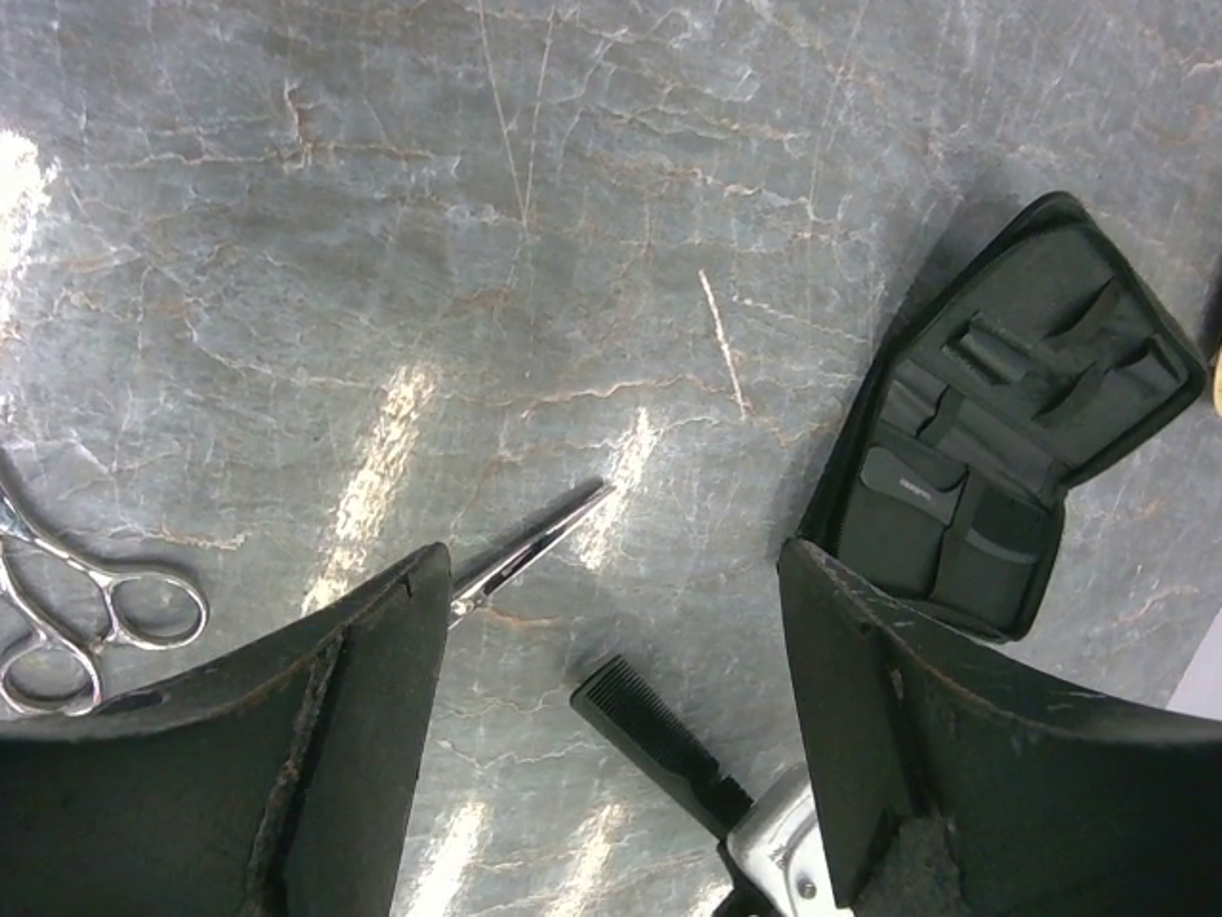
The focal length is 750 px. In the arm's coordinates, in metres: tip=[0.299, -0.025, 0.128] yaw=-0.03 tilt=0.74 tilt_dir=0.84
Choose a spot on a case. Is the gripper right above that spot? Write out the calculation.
Case: pixel (1045, 363)
Going straight down, the gripper lands at: (431, 413)
Gap right in the picture ≈ 0.313 m
Gap up in the picture ≈ -0.014 m (measured in the arm's xy plane; from this camera angle, the point appears above the landing spot)
Picture right, in the arm's axes = (cos(yaw), sin(yaw)) = (cos(-0.03), sin(-0.03)) = (1.000, -0.030)
Picture up, in the arm's axes = (-sin(yaw), cos(yaw)) = (0.030, 1.000)
Move = gap right * picture right + gap up * picture up = 0.313 * (1.000, -0.030) + (-0.014) * (0.030, 1.000) = (0.313, -0.023) m
New position = tip + move = (0.299, -0.025) + (0.313, -0.023) = (0.612, -0.048) m
Length of the move = sqrt(0.313^2 + (-0.023)^2) = 0.314 m
Lined up (within 0.02 m)? 0.314 >= 0.02, so no
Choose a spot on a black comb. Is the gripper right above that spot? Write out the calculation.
Black comb: pixel (613, 698)
Going straight down, the gripper lands at: (431, 413)
Gap right in the picture ≈ 0.068 m
Gap up in the picture ≈ -0.140 m
Picture right, in the arm's axes = (cos(yaw), sin(yaw)) = (cos(-0.03), sin(-0.03)) = (1.000, -0.030)
Picture up, in the arm's axes = (-sin(yaw), cos(yaw)) = (0.030, 1.000)
Move = gap right * picture right + gap up * picture up = 0.068 * (1.000, -0.030) + (-0.140) * (0.030, 1.000) = (0.064, -0.142) m
New position = tip + move = (0.299, -0.025) + (0.064, -0.142) = (0.363, -0.167) m
Length of the move = sqrt(0.064^2 + (-0.142)^2) = 0.156 m
Lined up (within 0.02 m)? 0.156 >= 0.02, so no
